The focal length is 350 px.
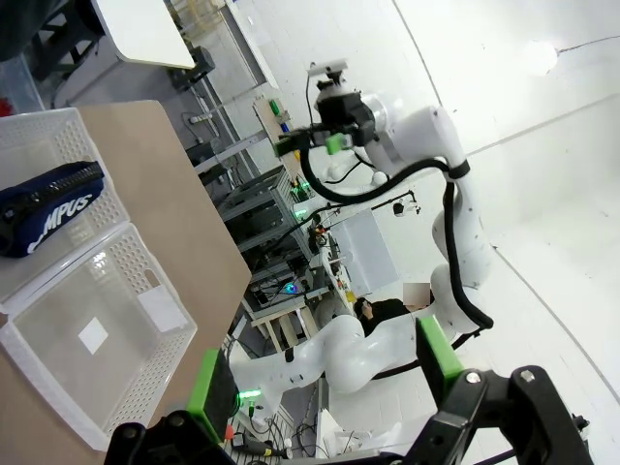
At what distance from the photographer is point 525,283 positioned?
2.546 meters

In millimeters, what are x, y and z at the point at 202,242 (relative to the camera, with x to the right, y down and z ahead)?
(-273, 10, 860)

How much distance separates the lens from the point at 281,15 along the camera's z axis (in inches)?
118.84

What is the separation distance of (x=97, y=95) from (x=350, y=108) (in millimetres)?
2080

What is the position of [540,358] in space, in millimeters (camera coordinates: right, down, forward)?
(1415, 743, 1761)

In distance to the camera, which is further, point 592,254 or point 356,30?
point 356,30

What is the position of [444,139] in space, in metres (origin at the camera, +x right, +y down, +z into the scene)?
(0.228, -0.171, 0.559)

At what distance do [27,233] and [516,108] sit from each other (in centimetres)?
393.8

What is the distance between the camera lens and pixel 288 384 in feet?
2.937

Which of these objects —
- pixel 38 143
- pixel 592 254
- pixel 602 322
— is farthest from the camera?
pixel 592 254

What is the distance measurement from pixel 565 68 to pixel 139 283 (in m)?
4.246

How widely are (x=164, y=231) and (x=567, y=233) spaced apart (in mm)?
3478

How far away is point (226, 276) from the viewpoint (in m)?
0.907

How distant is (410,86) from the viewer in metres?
3.157

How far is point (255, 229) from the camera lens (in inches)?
106.33

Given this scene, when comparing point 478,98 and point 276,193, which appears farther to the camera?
point 478,98

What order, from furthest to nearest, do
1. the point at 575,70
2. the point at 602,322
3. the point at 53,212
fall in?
the point at 575,70 → the point at 602,322 → the point at 53,212

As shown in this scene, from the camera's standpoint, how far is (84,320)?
422 mm

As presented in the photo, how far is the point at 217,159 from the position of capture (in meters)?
2.360

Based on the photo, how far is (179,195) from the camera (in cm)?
83.1

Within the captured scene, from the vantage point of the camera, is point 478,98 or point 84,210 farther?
point 478,98

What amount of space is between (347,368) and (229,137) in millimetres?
3308

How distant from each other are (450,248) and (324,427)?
912 mm
